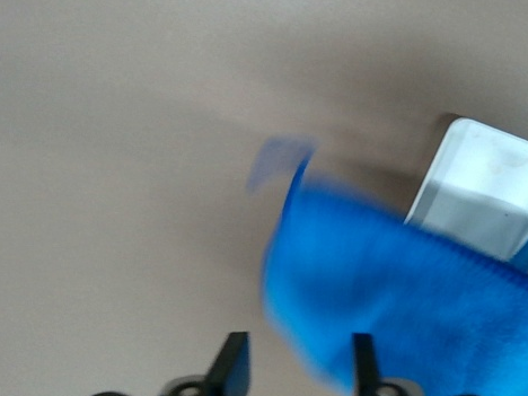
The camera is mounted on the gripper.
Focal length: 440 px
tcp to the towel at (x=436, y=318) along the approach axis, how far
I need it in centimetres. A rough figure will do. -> Approx. 5 centimetres.
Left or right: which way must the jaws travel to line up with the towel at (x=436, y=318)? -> Easy: right.
